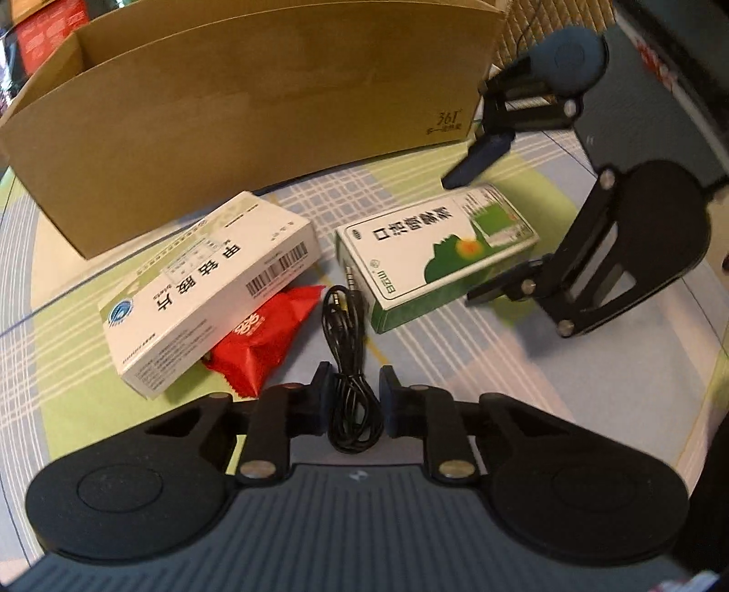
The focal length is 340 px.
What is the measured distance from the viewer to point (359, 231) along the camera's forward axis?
180 mm

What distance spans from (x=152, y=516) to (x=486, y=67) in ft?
0.981

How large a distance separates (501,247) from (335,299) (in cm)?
9.9

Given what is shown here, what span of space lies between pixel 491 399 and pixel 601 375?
0.148 m

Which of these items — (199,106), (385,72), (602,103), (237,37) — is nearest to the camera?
(602,103)

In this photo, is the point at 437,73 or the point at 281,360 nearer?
the point at 281,360

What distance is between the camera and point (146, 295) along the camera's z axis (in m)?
0.150

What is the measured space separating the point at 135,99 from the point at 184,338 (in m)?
0.125

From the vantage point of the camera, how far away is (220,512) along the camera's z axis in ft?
0.150

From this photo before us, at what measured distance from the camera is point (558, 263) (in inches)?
5.03

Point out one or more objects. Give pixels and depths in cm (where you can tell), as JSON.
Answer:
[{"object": "open cardboard box", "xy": [255, 114], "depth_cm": 17.3}, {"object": "red packet", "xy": [260, 337], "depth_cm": 15.1}, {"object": "coiled black cable", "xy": [349, 346]}, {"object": "green-and-white box", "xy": [433, 255], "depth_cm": 17.6}, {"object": "white box", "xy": [210, 283], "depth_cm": 14.8}, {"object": "counter", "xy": [456, 374], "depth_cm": 17.4}]

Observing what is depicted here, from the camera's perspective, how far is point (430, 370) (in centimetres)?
17.5

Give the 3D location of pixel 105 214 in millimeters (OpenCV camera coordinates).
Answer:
(-164, -49, 173)

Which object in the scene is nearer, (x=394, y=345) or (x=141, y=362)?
(x=141, y=362)

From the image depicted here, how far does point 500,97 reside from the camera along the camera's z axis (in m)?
0.154

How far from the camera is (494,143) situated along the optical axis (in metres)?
0.166

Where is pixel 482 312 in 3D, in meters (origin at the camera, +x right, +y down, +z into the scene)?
(0.075, 0.013, 0.194)

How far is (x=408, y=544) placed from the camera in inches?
1.63
